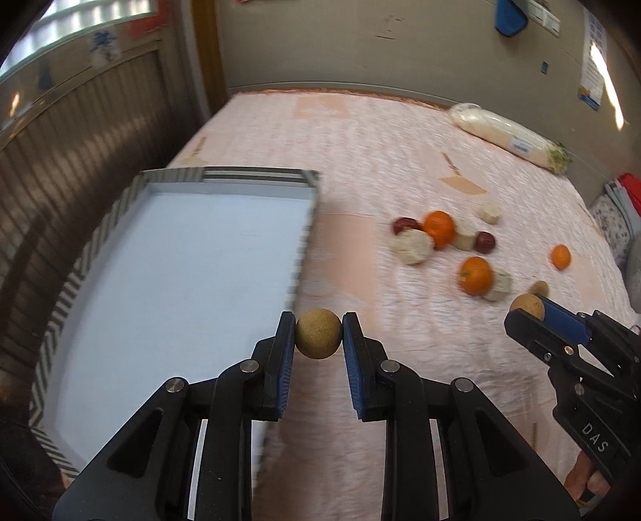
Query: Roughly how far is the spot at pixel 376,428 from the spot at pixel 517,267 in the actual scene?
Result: about 21.9 cm
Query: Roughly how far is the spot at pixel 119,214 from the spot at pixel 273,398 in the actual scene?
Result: about 26.9 cm
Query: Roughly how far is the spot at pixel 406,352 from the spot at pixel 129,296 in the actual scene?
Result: about 24.0 cm
